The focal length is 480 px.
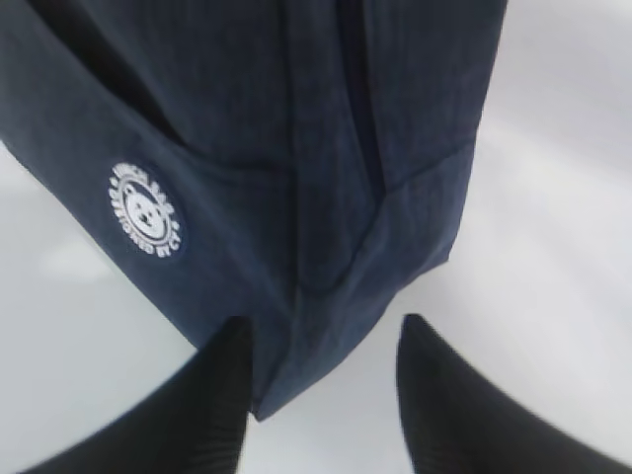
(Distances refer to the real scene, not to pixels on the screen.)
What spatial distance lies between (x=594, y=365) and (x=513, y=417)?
18.5 cm

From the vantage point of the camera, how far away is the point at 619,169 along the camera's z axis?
10.89 inches

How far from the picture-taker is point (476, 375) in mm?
90

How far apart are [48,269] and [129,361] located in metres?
0.064

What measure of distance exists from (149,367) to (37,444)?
2.07 inches

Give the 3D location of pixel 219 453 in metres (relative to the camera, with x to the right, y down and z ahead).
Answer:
(-0.017, 0.041, 0.086)

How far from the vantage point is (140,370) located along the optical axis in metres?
0.220

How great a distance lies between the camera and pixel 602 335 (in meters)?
0.234

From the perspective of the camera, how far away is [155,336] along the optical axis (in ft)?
0.746

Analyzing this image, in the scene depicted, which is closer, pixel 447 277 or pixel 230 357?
pixel 230 357

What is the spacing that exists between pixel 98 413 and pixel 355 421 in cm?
11.1

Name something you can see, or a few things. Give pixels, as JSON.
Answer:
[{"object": "round white bear logo", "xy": [146, 211]}]

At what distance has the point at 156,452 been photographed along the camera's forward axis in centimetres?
6.5

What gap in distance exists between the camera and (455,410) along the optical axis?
0.078m

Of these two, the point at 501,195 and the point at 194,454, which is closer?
the point at 194,454

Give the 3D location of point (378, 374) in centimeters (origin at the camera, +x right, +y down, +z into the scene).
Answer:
(2.9, 7.0, 22.3)

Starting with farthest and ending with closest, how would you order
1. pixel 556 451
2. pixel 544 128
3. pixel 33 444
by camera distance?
1. pixel 544 128
2. pixel 33 444
3. pixel 556 451

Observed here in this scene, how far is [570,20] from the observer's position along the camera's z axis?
12.94 inches
